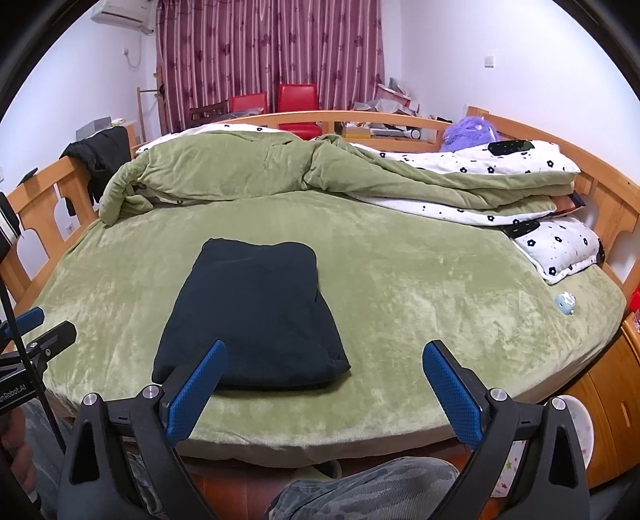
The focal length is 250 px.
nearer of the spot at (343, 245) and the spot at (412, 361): spot at (412, 361)
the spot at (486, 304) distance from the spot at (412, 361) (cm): 21.7
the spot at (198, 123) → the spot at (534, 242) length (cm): 271.2
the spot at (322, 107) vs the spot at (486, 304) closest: spot at (486, 304)
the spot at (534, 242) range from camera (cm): 52.2
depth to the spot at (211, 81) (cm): 169.6
